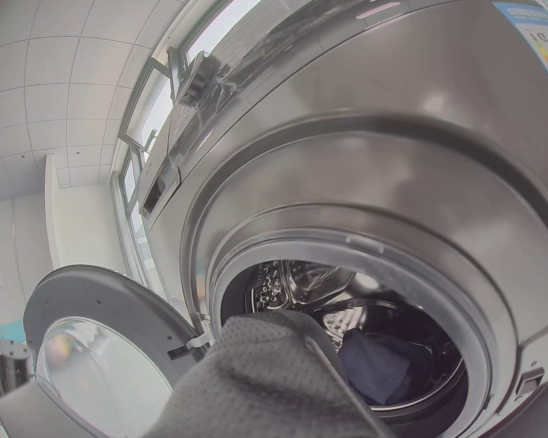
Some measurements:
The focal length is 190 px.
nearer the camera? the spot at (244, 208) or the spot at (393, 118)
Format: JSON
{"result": "spot at (393, 118)"}

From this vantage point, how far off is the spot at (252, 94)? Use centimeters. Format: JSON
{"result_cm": 12.4}

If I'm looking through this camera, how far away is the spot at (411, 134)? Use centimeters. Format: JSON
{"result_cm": 7.5}

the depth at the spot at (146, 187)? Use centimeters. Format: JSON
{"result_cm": 28.4}

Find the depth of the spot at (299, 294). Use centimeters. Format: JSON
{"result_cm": 49.6}

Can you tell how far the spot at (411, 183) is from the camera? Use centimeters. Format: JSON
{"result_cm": 8.2}

